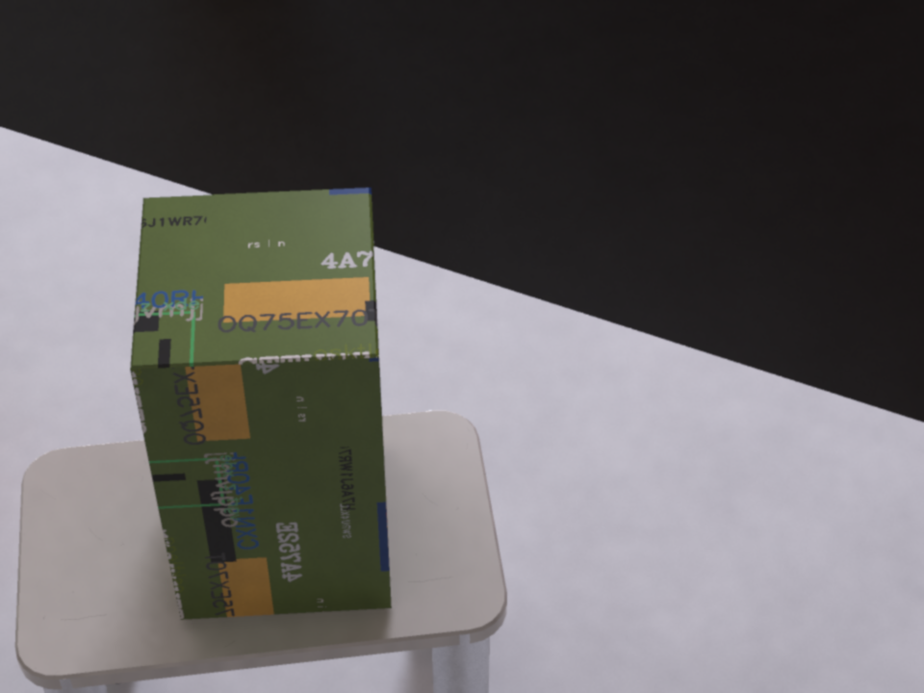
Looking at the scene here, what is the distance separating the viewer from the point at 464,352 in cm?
85.7

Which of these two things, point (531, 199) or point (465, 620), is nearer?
point (465, 620)

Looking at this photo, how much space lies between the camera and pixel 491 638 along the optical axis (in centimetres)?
75.0

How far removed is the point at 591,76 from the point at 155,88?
1.766 ft

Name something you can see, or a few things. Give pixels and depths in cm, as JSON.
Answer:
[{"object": "box", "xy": [264, 399], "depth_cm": 52.3}]

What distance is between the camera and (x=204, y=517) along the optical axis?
0.56 meters

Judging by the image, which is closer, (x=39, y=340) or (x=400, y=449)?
(x=400, y=449)

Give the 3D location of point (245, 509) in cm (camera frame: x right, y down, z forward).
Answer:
(-6.7, 5.0, 56.1)

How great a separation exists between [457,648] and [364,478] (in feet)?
0.28

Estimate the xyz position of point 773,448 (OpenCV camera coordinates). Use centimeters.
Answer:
(14.0, 4.6, 81.8)

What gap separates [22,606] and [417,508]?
5.41 inches

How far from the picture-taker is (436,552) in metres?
0.62

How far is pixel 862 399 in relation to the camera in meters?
1.90

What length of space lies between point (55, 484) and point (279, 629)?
10.3 centimetres

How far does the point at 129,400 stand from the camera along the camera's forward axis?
0.84m

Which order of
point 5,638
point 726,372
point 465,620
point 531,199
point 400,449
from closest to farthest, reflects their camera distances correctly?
point 465,620 < point 400,449 < point 5,638 < point 726,372 < point 531,199

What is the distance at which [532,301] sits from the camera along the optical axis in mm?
880

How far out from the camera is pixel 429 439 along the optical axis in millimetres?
656
